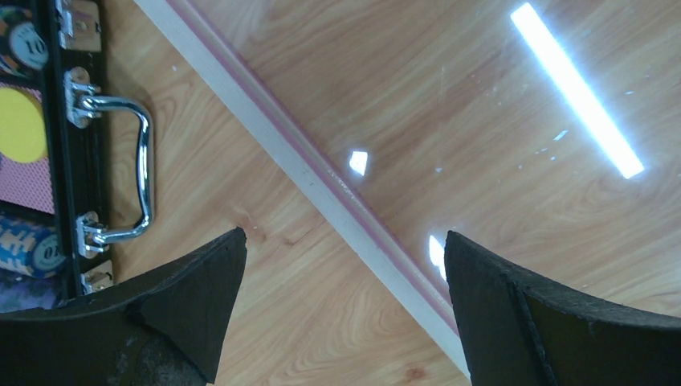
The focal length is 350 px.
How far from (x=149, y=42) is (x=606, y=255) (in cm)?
32.1

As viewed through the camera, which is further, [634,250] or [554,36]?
[634,250]

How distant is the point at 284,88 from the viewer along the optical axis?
21.8cm

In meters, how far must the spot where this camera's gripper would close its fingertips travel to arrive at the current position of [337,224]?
0.071

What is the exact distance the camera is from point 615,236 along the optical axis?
0.684 feet

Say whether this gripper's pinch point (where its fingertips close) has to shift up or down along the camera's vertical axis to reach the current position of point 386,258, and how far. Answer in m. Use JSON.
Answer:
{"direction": "down", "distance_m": 0.022}

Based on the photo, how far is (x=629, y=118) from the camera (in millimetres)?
188

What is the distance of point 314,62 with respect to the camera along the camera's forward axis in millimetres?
210

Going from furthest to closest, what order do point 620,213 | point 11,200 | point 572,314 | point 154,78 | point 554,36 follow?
point 11,200 → point 154,78 → point 620,213 → point 554,36 → point 572,314

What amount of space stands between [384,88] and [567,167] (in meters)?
0.117

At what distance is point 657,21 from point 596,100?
0.043 meters

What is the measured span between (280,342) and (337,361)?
49 millimetres

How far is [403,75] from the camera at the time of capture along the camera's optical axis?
0.203 metres

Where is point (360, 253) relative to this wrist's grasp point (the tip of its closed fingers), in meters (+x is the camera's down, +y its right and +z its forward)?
(0.019, 0.011, 0.073)

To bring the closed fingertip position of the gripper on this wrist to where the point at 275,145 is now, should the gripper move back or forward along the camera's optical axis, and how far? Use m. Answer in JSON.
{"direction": "forward", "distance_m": 0.061}

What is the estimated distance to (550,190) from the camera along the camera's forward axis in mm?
208

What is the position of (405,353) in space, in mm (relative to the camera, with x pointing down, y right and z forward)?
(120, 44, 263)

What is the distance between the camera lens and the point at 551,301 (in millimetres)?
77

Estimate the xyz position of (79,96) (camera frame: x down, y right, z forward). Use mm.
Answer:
(-61, -162, 208)

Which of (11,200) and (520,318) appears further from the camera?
(11,200)

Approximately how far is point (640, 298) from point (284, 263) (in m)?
0.236

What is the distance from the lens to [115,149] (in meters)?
0.253

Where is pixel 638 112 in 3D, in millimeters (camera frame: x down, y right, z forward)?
(-46, 158, 187)

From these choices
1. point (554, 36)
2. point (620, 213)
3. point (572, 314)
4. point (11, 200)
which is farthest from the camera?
point (11, 200)

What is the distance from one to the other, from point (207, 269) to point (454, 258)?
0.293 ft

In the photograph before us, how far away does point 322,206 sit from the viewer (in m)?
0.218

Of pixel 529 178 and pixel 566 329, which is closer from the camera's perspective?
pixel 566 329
